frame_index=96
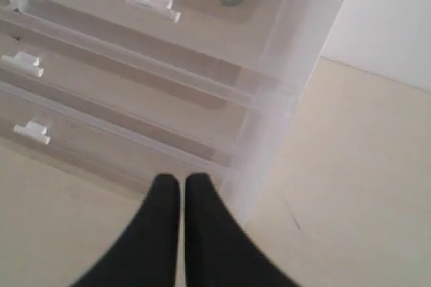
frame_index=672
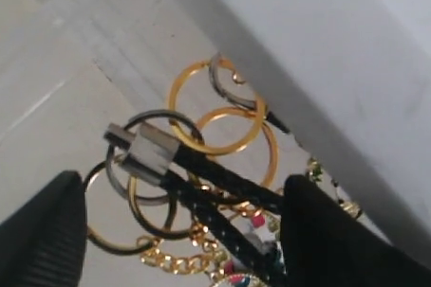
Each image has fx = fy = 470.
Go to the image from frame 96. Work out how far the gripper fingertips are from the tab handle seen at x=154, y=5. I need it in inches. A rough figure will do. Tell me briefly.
That's about 6 in.
